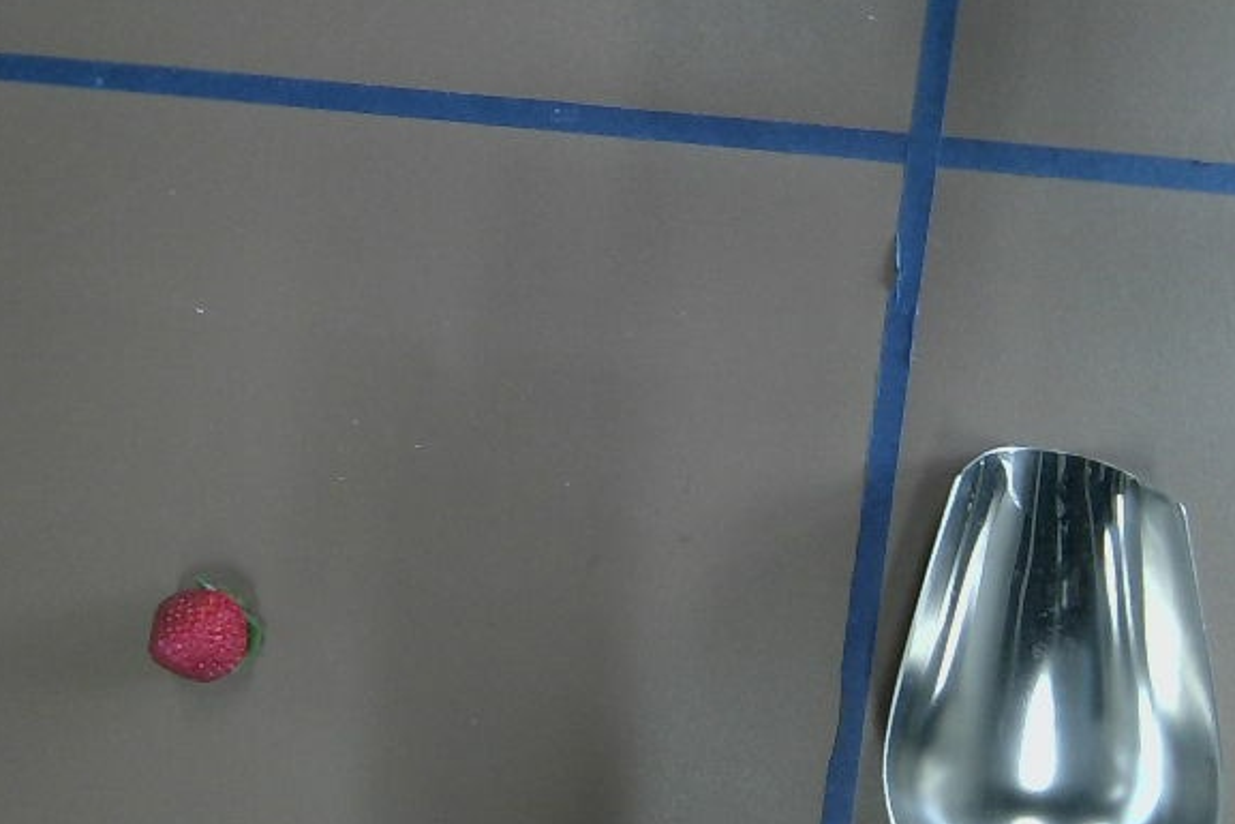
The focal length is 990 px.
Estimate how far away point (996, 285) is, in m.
0.322
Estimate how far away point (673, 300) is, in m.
0.331
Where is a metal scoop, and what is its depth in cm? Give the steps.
Position in the image: (1054, 760)
Opposite edges: (893, 706), (1212, 706)
Span in pixels = 1212 - 893 = 319 px
Actual span: about 9.5 cm
Distance from the camera = focal length * actual span / span in pixels = 990 * 9.5 / 319 = 29.5 cm
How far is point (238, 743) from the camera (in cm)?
34.9
